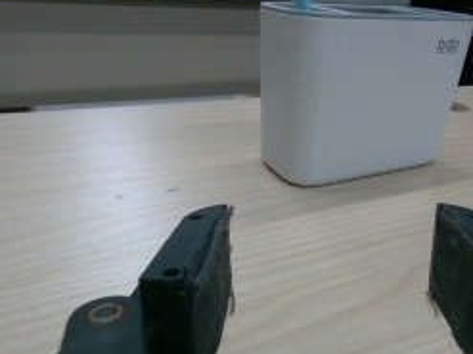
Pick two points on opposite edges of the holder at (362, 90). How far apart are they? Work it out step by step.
Real size ≈ 14.3 cm
Edges: (262, 92), (453, 98)
Size in the image = √((453 − 262)² + (98 − 92)²) = 191 px
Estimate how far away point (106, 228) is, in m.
0.230
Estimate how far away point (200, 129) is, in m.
0.382
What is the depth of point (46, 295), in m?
0.182
